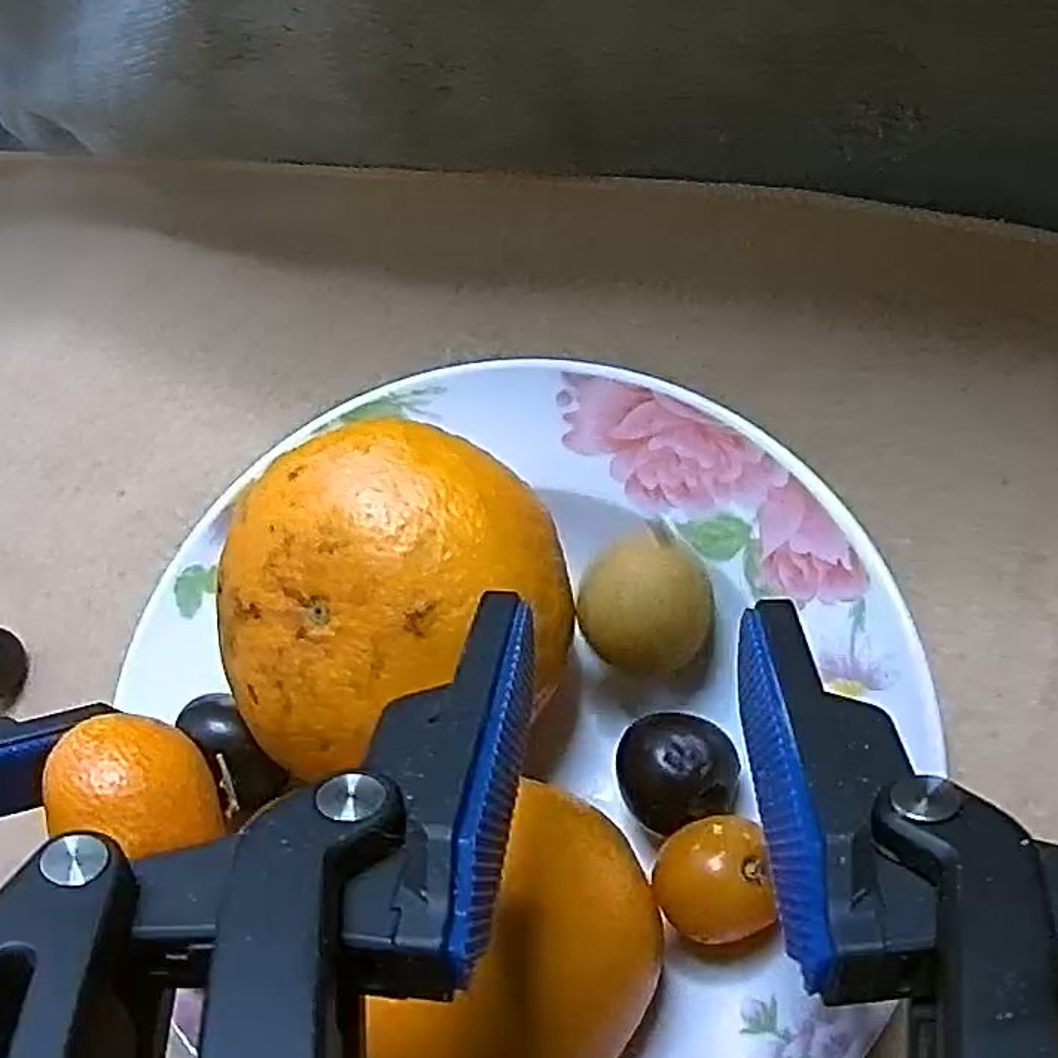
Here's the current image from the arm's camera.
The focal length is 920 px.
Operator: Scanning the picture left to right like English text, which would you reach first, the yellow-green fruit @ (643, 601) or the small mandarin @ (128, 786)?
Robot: the small mandarin
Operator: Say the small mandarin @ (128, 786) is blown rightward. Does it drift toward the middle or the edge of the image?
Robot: the middle
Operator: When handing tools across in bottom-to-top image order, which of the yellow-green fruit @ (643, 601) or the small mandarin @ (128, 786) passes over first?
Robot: the small mandarin
